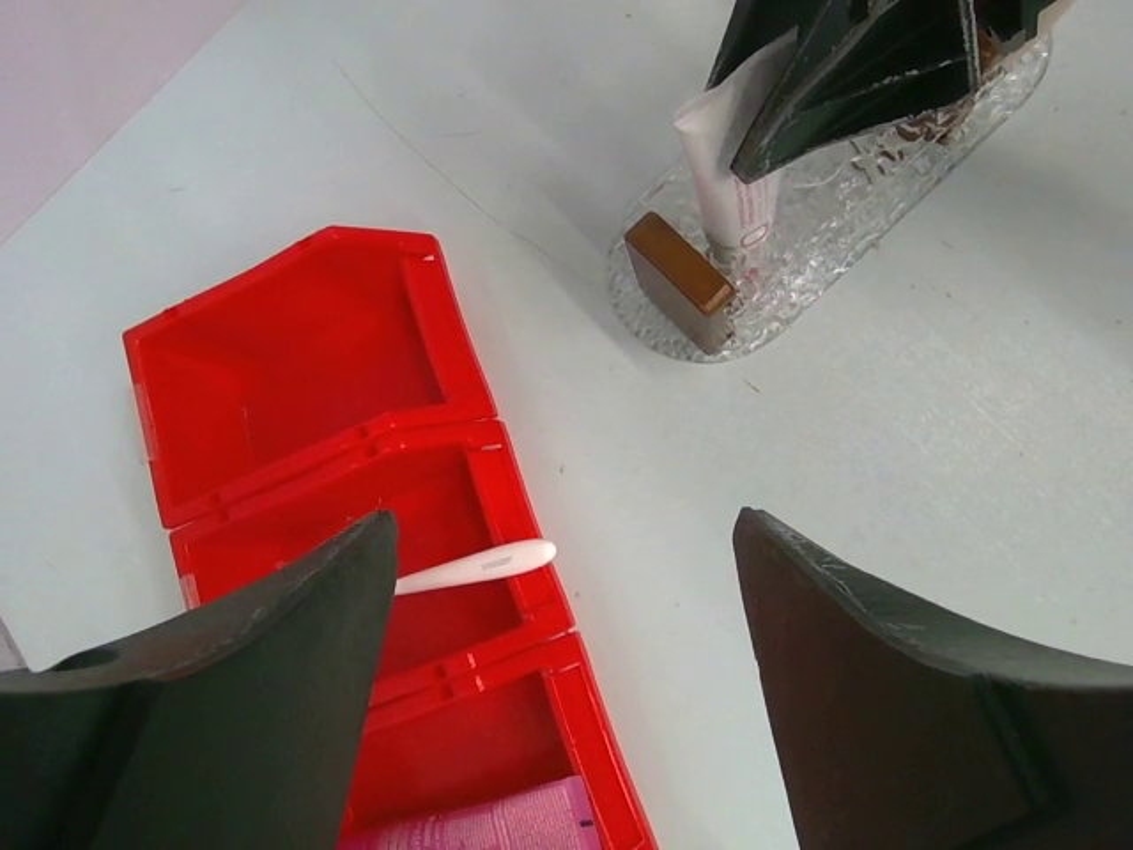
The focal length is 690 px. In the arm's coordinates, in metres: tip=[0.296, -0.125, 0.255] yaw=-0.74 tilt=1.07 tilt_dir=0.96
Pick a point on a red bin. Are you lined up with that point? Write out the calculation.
Red bin: pixel (284, 372)
Where the gripper would land if lowered straight down: (668, 538)
Gap right in the picture ≈ -0.244 m
Gap up in the picture ≈ 0.107 m
Picture right, in the arm's axes = (cos(yaw), sin(yaw)) = (cos(-0.74), sin(-0.74)) = (0.738, -0.674)
Picture up, in the arm's axes = (-sin(yaw), cos(yaw)) = (0.674, 0.738)
Move = gap right × picture right + gap up × picture up = -0.244 × (0.738, -0.674) + 0.107 × (0.674, 0.738) = (-0.108, 0.243) m
New position = tip + move = (0.296, -0.125) + (-0.108, 0.243) = (0.188, 0.118) m
Length of the move = √((-0.108)² + 0.243²) = 0.266 m
Lined up (within 0.02 m)? 0.266 ≥ 0.02, so no
